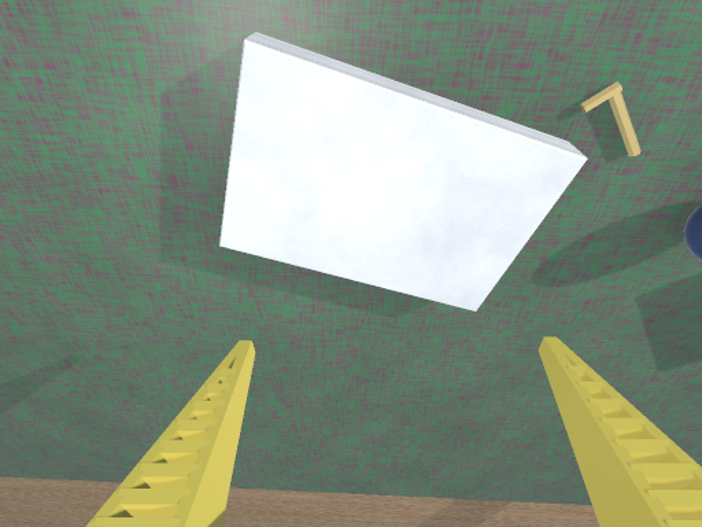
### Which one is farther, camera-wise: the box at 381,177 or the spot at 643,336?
My answer is the spot at 643,336.

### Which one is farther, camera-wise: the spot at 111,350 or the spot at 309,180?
My answer is the spot at 111,350.

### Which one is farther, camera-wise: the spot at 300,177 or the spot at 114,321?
My answer is the spot at 114,321.

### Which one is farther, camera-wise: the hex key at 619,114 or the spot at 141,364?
My answer is the spot at 141,364.

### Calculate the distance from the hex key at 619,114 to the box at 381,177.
About 12.6 centimetres apart.

